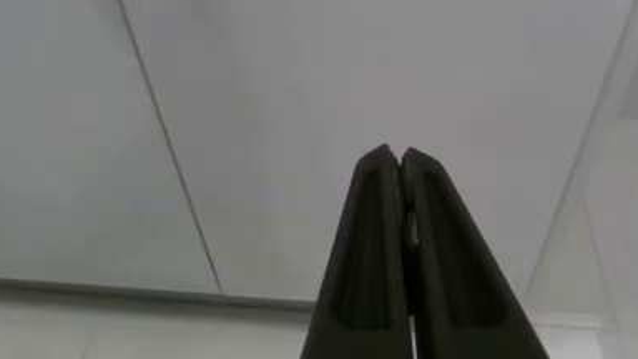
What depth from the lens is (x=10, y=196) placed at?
638 millimetres

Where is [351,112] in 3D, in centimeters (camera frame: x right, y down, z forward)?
(2.8, -5.7, 45.9)

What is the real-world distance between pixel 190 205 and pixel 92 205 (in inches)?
4.66

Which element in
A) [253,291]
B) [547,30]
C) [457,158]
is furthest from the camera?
[253,291]

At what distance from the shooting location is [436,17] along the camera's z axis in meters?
0.384

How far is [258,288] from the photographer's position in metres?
0.687

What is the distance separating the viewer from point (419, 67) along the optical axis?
0.417 metres

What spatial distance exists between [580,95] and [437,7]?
0.137m

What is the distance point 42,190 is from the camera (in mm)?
617

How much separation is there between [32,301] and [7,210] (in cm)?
25.0

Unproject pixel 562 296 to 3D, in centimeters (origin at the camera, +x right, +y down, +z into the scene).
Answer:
(36.0, 17.4, 76.9)

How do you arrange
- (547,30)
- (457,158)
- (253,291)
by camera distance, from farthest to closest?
(253,291)
(457,158)
(547,30)

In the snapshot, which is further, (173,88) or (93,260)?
(93,260)

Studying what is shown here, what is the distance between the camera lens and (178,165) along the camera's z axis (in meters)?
0.547

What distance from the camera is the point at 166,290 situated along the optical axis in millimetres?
730

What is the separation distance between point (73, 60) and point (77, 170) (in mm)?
148

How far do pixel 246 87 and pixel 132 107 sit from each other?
116 mm

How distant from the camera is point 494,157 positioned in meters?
0.467

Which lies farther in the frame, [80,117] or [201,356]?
[201,356]

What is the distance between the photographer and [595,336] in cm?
72.4

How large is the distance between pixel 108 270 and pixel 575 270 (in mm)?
667

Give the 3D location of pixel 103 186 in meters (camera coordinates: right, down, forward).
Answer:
(-0.229, 0.009, 0.595)

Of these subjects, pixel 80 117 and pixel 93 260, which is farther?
pixel 93 260
